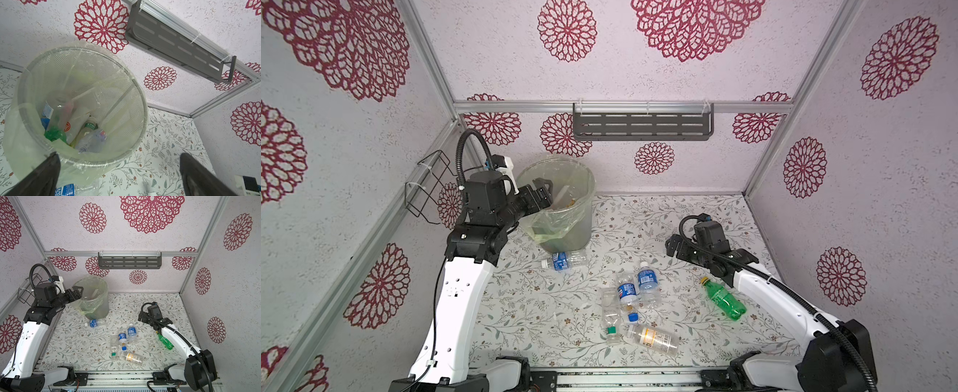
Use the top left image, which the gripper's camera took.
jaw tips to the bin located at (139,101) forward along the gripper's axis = 21.9 centimetres
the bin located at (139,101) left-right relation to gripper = right
